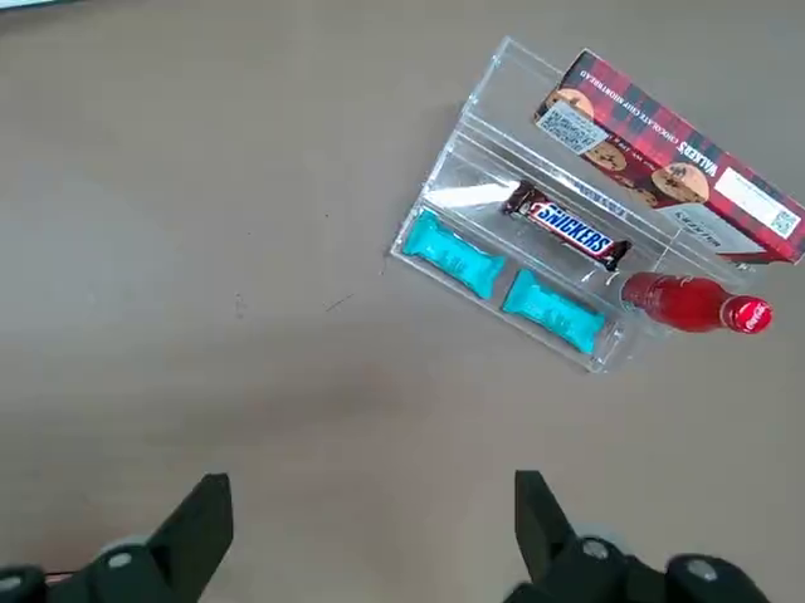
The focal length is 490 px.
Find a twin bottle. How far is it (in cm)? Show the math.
Position in the image: (698, 305)
Edge pixels: (694, 331), (699, 276)
Size in the image = √((699 − 694)² + (331 − 276)²) = 55 px
True size ≈ 5.0 cm
Distance = focal length × true size ÷ size in the image = 490 × 5.0 ÷ 55 = 44.5 cm
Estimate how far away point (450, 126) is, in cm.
60.9
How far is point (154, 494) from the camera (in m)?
0.665
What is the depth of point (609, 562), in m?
0.091
